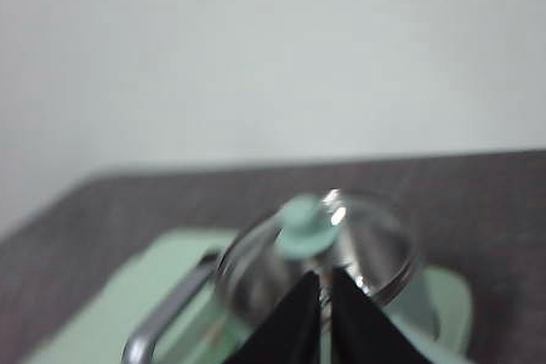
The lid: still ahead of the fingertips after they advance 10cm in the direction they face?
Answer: yep
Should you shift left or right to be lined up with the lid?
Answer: right
